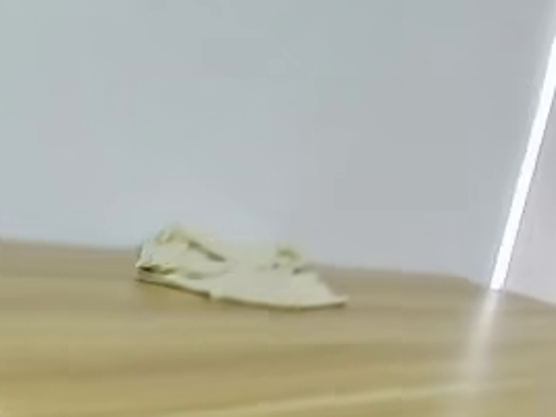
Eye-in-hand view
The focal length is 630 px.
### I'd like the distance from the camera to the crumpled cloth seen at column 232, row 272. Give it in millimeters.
About 686 mm.

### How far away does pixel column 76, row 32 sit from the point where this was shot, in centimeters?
I'd say 66.2 cm.

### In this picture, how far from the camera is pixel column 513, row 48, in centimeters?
The depth is 100.1 cm.

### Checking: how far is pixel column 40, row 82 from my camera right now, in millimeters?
I'd estimate 653 mm.

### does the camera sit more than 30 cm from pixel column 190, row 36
Yes

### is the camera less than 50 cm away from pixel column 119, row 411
Yes

